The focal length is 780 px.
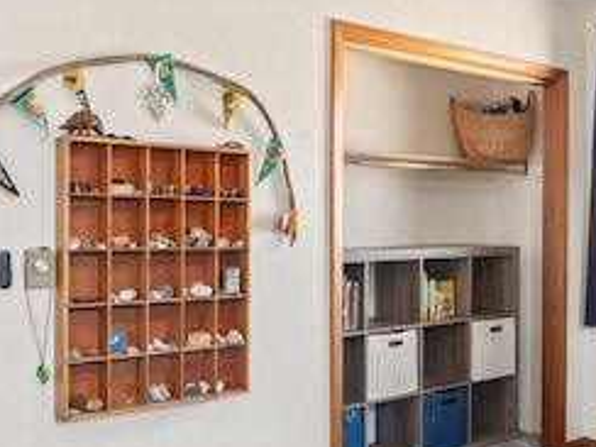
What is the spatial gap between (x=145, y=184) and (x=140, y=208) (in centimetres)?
11

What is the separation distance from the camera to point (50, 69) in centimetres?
276

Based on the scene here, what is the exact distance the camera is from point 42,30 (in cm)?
277

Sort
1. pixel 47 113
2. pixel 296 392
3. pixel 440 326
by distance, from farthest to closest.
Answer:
1. pixel 440 326
2. pixel 296 392
3. pixel 47 113

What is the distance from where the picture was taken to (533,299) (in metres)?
4.52

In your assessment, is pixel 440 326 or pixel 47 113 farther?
pixel 440 326

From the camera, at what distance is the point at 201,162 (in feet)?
10.0

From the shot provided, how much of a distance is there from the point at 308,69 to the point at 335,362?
49.1 inches

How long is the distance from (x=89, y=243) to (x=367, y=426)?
187 cm

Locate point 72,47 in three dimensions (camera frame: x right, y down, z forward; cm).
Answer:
(-73, -58, 282)

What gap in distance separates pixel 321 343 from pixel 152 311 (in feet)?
2.48

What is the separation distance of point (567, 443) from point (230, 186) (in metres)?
2.54

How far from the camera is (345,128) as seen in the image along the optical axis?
4.39m

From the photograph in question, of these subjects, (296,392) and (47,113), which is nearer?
(47,113)

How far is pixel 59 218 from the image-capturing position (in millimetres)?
2747

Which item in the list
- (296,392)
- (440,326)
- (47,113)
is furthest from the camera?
(440,326)

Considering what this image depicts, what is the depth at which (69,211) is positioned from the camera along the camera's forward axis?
2.76 m

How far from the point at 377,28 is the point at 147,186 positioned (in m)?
1.32

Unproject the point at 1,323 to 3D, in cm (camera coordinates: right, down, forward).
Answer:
(-92, 33, 269)

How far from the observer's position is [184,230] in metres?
2.95

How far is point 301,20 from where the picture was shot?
330cm

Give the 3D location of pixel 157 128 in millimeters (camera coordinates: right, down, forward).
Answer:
(-483, -339, 2975)

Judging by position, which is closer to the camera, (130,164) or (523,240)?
(130,164)
